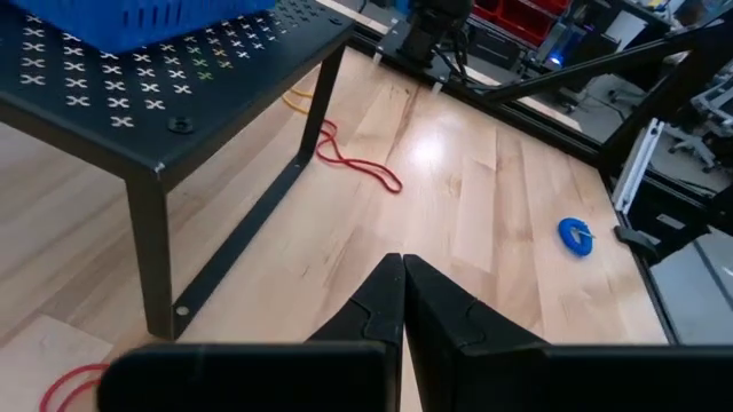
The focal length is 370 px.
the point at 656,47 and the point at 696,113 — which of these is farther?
the point at 696,113

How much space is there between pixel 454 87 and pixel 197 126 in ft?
1.75

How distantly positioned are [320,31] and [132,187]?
166mm

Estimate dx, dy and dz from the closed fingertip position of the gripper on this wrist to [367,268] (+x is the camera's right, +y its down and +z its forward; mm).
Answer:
(-12, 28, 188)

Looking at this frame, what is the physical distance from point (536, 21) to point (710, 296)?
272.4 cm

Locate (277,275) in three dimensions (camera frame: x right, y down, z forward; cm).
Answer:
(-6.6, 4.7, 26.4)

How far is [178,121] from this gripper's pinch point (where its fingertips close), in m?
0.10

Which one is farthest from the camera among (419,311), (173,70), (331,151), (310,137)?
(331,151)

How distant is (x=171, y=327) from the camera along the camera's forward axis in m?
0.20

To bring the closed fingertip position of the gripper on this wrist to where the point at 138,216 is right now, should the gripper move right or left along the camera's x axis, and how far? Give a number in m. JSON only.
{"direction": "left", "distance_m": 0.096}

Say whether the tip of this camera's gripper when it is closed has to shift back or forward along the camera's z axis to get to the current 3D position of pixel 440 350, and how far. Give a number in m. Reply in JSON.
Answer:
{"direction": "back", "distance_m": 0.042}

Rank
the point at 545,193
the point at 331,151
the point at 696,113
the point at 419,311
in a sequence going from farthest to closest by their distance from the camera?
1. the point at 696,113
2. the point at 545,193
3. the point at 331,151
4. the point at 419,311

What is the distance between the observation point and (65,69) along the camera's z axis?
0.437 feet

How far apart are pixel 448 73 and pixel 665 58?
0.30 metres

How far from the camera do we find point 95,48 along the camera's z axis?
147mm

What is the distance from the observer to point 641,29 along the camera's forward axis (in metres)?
3.10

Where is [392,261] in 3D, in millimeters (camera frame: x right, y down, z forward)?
(6, 14, 98)

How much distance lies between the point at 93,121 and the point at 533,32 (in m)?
4.20

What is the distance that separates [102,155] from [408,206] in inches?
11.11

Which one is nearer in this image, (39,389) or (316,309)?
(39,389)

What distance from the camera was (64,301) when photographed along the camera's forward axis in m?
0.20

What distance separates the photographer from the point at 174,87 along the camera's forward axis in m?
0.15

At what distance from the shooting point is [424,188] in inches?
15.83

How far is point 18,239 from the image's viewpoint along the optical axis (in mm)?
219

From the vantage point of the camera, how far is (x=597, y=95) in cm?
356.9

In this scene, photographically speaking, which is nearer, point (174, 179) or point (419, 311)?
point (419, 311)

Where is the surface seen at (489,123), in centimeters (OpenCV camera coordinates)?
(19.2, -13.8, 59.2)
